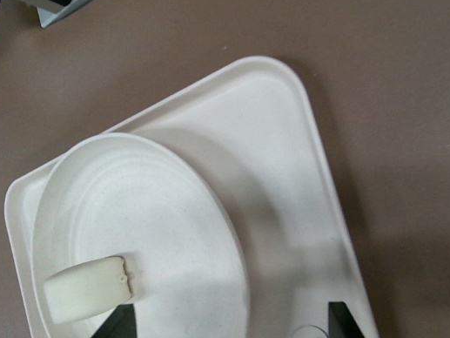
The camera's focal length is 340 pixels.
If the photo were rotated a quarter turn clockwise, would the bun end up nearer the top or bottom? top
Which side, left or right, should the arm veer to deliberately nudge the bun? left
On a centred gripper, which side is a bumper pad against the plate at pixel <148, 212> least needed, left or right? right
